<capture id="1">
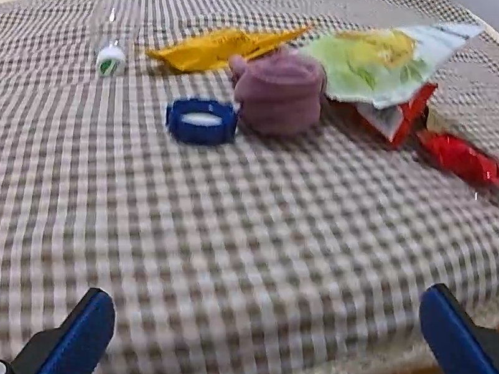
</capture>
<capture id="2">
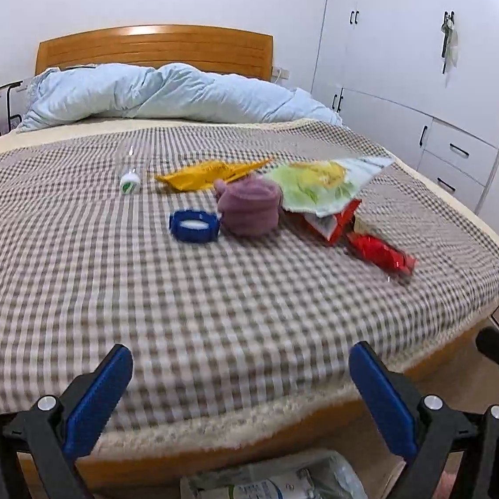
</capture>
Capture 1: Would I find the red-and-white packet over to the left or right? Right
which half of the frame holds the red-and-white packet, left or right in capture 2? Right
